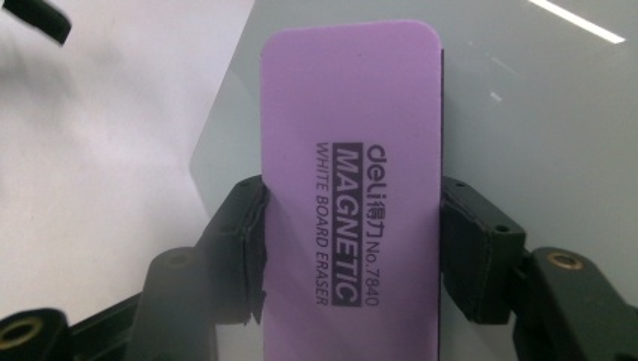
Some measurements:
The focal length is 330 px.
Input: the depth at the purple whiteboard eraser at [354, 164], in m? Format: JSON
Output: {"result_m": 0.083}
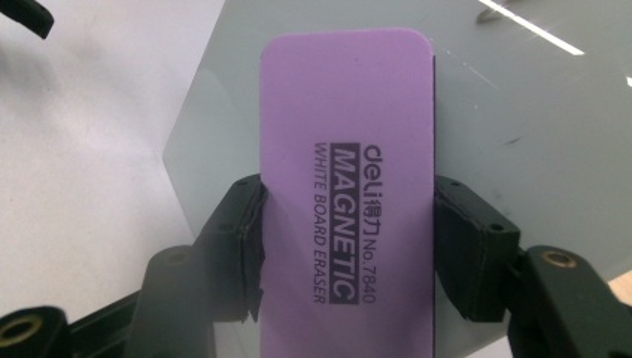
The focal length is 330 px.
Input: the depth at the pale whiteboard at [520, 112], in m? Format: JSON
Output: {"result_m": 0.101}
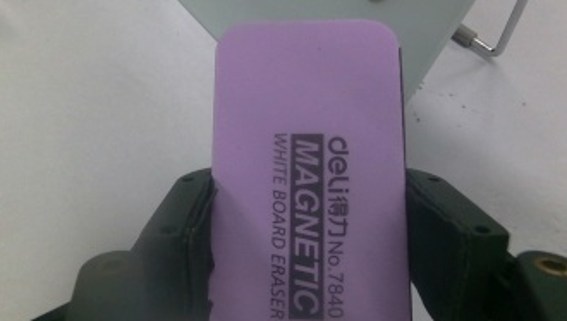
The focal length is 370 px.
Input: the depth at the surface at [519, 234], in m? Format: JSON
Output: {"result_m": 0.178}
